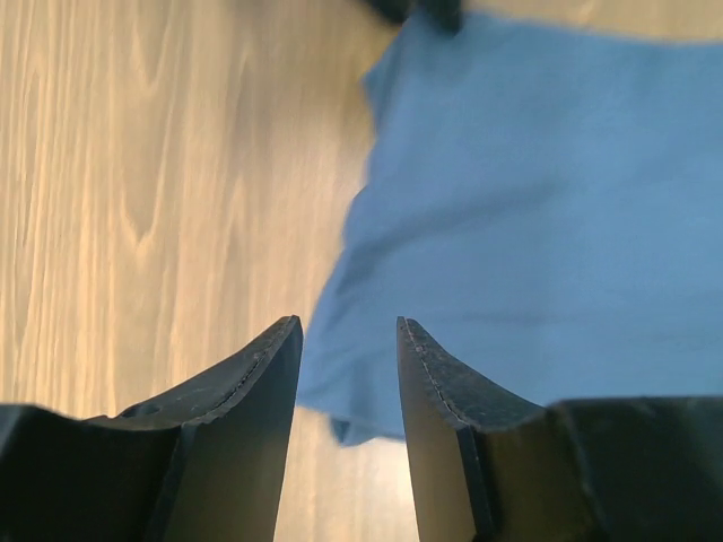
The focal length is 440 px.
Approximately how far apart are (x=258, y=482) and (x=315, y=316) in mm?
191

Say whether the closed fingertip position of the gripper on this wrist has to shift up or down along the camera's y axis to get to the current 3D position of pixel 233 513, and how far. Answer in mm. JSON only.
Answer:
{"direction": "down", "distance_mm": 24}

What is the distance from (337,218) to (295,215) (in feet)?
0.091

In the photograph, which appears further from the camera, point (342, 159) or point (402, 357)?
point (342, 159)

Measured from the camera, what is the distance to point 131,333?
0.304 meters

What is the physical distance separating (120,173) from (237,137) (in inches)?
3.61

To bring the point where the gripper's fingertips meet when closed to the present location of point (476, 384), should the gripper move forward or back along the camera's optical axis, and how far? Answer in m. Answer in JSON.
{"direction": "back", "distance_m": 0.062}

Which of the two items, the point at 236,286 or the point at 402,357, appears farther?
the point at 236,286

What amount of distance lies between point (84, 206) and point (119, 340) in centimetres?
10.0

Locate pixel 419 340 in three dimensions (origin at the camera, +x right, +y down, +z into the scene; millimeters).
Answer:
(15, 17, 117)

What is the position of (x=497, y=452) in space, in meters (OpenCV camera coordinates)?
(0.014, 0.019, 0.047)

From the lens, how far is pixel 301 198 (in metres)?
0.284

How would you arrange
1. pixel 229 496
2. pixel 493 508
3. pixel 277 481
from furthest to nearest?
pixel 277 481, pixel 229 496, pixel 493 508

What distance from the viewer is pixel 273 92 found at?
0.290 m

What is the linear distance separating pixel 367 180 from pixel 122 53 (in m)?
0.204

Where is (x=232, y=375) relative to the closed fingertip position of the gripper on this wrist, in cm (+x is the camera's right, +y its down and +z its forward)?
(-2.2, 0.5, -5.6)

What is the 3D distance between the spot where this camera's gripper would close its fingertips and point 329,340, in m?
0.132

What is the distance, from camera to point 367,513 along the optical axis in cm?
27.0

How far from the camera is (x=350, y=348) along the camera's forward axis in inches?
10.84

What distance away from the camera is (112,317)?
1.009 ft

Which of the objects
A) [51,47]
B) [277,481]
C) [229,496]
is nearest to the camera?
[229,496]

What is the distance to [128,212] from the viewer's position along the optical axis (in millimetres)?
308

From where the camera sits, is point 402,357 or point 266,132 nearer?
point 402,357

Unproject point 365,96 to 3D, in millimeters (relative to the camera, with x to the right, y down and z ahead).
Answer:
(0, -114, 278)

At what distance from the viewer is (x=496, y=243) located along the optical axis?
0.261m

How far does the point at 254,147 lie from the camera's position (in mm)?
291

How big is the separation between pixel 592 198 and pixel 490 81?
3.60 inches
